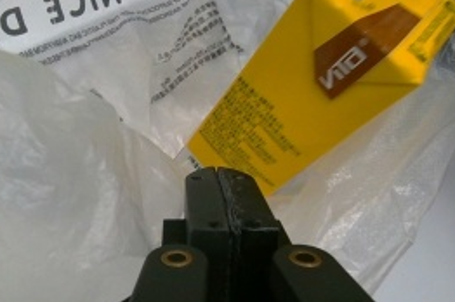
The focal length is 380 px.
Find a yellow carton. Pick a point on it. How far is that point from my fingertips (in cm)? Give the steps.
Where the fingertips would meet: at (212, 201), depth ~ 11.2 cm
Yellow carton: at (341, 59), depth ~ 10.4 cm
Ahead = object depth - fingertip depth = 10.4 - 11.2 = -0.8 cm
Right of the fingertips ~ 3.5 cm
Down from the fingertips ~ -3.9 cm
Distance = sqrt(ahead**2 + right**2 + down**2) = sqrt((-0.8)**2 + 3.5**2 + (-3.9)**2) = 5.3 cm
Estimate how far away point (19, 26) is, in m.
0.189
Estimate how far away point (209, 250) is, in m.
0.084
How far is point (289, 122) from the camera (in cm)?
12.7
